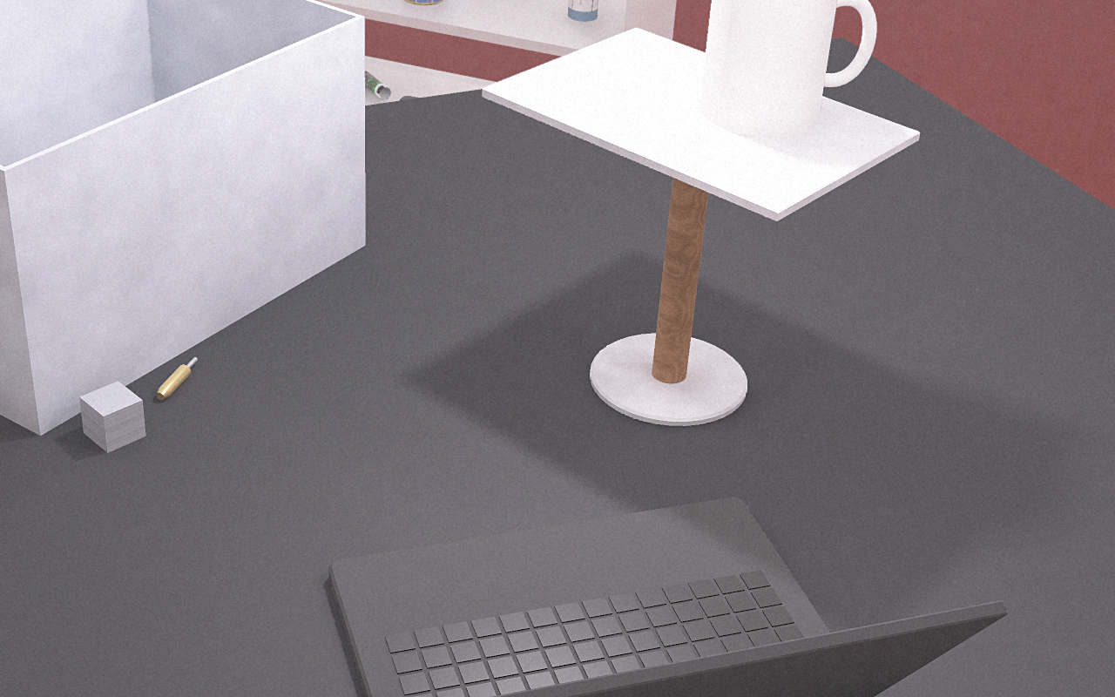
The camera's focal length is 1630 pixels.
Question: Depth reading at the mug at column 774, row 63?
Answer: ~113.6 centimetres

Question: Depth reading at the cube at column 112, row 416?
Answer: ~119.6 centimetres

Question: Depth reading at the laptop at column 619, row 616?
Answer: ~107.1 centimetres

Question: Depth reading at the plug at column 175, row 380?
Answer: ~127.6 centimetres

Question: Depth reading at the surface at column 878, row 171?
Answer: ~168.8 centimetres

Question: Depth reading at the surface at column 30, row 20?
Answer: ~140.4 centimetres

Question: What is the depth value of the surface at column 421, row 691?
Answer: ~100.2 centimetres

